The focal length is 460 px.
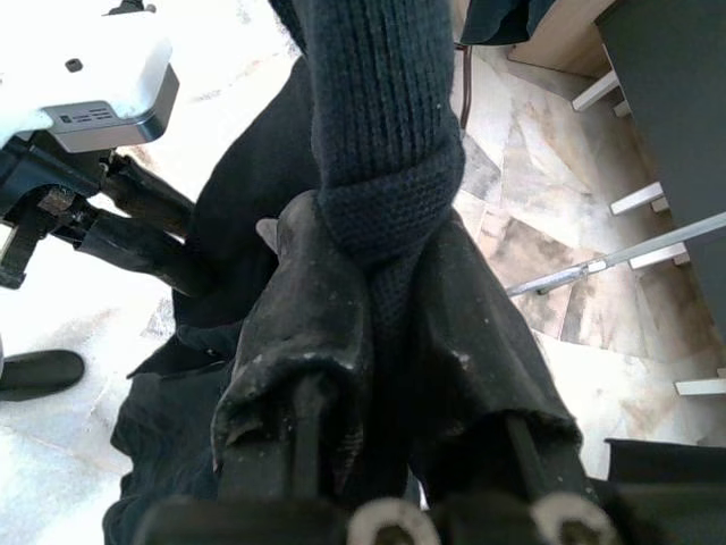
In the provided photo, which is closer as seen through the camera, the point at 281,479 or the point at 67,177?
the point at 281,479

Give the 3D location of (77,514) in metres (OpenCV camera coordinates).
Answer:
(-0.417, 0.358, 0.664)

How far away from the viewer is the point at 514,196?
1.233m

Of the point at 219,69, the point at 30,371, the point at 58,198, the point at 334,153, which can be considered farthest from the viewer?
the point at 219,69

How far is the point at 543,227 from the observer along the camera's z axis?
123.7 centimetres

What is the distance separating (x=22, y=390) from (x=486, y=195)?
1.038 metres

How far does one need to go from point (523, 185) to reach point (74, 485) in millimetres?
1182

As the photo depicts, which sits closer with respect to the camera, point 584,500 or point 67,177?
point 584,500

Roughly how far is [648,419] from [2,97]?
1.375m

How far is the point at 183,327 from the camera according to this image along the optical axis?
0.253 m

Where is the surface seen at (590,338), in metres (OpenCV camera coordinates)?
(0.575, 0.179, 1.164)

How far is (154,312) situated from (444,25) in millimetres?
839

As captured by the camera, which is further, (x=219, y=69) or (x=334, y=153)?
(x=219, y=69)

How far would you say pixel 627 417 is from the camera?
1.125 metres

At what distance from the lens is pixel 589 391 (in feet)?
3.628

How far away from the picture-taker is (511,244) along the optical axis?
116.9 centimetres

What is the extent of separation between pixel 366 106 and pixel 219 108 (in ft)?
3.431

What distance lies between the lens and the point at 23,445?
26.30 inches

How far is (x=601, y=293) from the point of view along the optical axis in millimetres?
1238

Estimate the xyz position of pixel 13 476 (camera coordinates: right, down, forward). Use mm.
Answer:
(-499, 295, 651)

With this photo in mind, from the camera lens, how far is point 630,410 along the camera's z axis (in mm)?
1137

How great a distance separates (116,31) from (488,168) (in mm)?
1172

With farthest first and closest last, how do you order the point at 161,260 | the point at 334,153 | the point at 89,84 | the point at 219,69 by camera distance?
the point at 219,69, the point at 161,260, the point at 89,84, the point at 334,153
